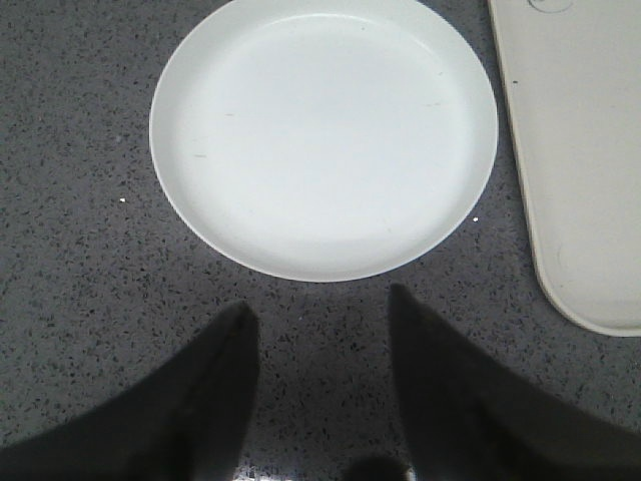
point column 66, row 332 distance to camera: 25cm
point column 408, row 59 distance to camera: 30cm
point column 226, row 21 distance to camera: 30cm
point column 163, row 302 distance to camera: 25cm
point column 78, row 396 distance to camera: 24cm
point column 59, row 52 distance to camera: 31cm
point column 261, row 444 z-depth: 23cm
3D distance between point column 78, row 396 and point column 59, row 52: 21cm
